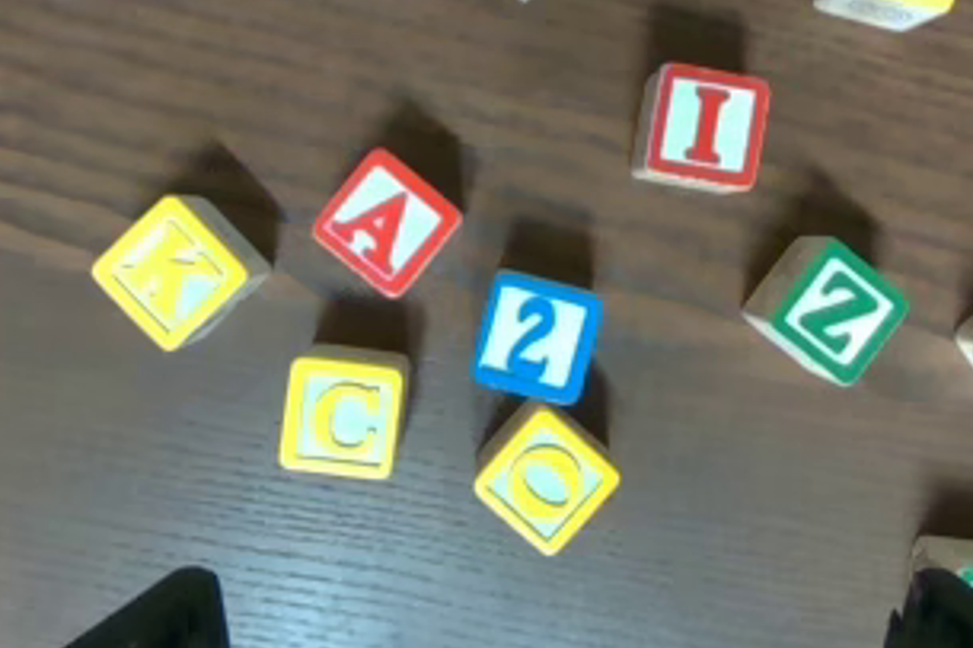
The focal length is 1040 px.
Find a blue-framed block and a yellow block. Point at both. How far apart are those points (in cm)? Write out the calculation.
Blue-framed block: at (515, 378), depth ≈ 27.6 cm
Yellow block: at (550, 480), depth ≈ 27.8 cm
Gap in the image plane ≈ 2.9 cm
Depth gap = 27.8 - 27.6 = 0.2 cm
Total distance = √(gap in the image plane² + depth gap²) = √(2.9² + 0.2²) = 2.9 cm
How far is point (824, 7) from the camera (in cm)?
30.7
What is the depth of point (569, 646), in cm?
31.0
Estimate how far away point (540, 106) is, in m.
0.30
